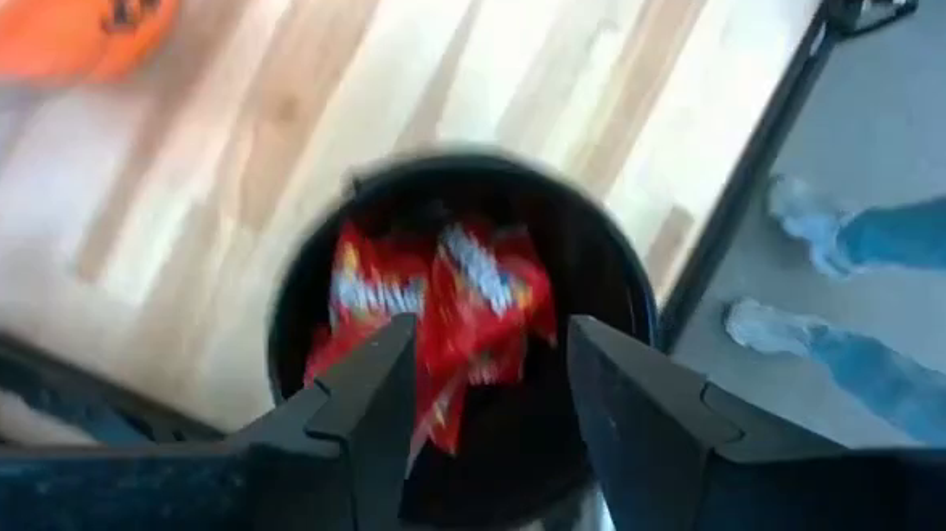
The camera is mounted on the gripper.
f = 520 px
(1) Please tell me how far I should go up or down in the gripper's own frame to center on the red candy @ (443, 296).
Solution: 4.8 centimetres down
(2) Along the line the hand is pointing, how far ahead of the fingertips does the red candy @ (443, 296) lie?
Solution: 12.1 centimetres
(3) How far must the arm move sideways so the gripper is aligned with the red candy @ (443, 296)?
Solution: 1.2 centimetres left
